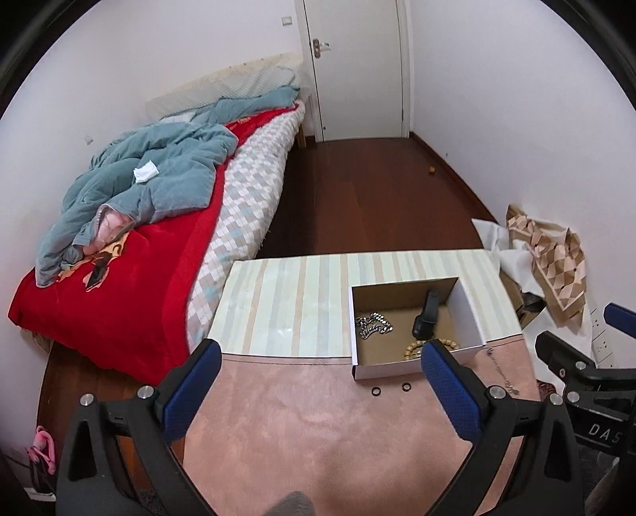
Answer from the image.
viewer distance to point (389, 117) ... 194.6 centimeters.
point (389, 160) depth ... 175.0 centimeters.
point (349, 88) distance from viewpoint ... 173.7 centimeters.
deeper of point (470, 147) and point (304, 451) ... Point (470, 147).
